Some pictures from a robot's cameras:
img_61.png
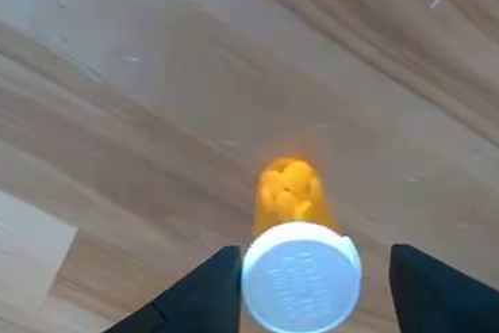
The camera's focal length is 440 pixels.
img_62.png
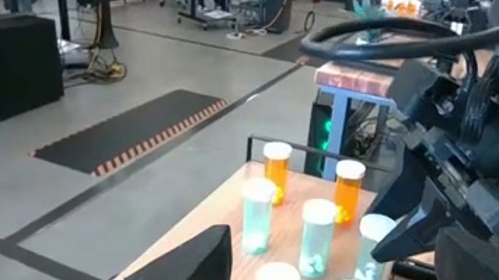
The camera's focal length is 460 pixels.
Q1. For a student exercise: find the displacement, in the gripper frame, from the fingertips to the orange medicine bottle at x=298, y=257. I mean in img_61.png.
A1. left: 7 mm / up: 8 mm / back: 12 mm

